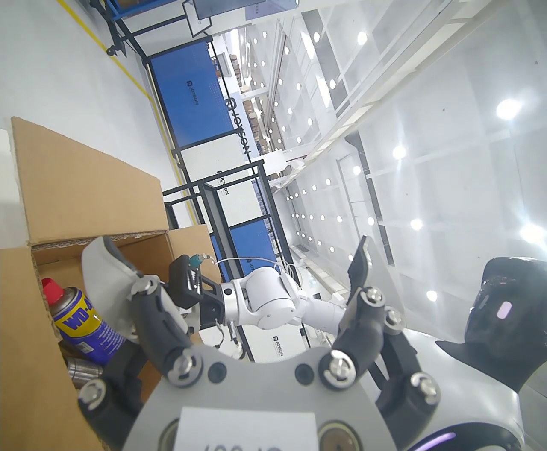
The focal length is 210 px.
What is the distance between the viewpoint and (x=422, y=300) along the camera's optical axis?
15.730ft

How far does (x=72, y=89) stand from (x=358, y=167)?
5924 millimetres

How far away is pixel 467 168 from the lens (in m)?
3.62

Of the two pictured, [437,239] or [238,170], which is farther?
[437,239]

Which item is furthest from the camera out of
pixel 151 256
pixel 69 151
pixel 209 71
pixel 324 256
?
pixel 324 256

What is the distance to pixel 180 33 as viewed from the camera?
108.20 inches

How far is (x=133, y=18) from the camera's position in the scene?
7.378 feet

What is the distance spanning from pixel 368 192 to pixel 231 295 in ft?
20.16

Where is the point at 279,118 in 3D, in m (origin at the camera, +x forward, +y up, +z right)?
(6.425, 3.536, 0.567)

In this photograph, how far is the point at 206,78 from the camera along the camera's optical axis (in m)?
2.98

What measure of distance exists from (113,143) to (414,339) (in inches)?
89.15

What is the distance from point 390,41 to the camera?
368.9cm

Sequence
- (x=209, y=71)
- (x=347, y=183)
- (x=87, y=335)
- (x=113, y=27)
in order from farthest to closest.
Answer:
(x=347, y=183), (x=209, y=71), (x=113, y=27), (x=87, y=335)

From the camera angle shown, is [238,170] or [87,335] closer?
[87,335]

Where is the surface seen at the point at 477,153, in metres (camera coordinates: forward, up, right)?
(3.456, 1.387, 3.980)

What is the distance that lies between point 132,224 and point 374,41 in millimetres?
5772

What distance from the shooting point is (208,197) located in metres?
1.12

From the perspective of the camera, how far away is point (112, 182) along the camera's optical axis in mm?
289

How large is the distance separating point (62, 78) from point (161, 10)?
1968 millimetres

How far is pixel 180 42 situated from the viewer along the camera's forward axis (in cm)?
291.7

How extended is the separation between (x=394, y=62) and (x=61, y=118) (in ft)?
17.55

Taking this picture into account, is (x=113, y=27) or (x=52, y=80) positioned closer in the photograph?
(x=52, y=80)

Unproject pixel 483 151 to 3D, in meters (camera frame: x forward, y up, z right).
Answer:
(3.384, 1.406, 4.025)
